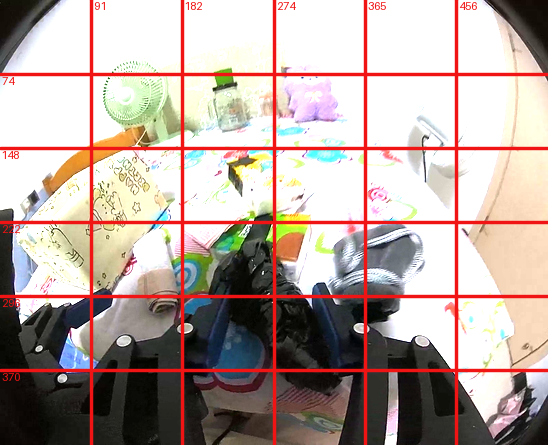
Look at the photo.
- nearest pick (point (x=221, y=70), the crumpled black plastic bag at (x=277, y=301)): the crumpled black plastic bag at (x=277, y=301)
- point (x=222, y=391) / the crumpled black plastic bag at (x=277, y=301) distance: 3 in
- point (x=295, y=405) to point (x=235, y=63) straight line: 31 in
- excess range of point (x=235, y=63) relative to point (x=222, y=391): 16 in
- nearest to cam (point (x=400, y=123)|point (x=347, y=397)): point (x=347, y=397)
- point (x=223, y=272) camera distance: 5 in
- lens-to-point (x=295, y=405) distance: 4 in
